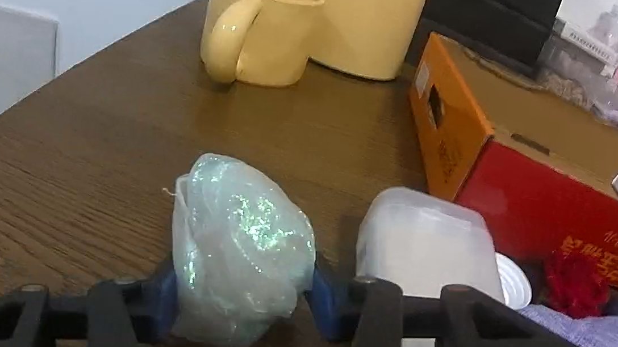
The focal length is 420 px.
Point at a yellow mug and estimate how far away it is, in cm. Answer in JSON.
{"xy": [260, 18], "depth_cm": 31.2}
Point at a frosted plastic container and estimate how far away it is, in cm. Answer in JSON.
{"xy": [418, 241], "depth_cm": 16.5}
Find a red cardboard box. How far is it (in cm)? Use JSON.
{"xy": [550, 177], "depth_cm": 19.4}
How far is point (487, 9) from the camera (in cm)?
47.3
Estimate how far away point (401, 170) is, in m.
0.291
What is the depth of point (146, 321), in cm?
9.7
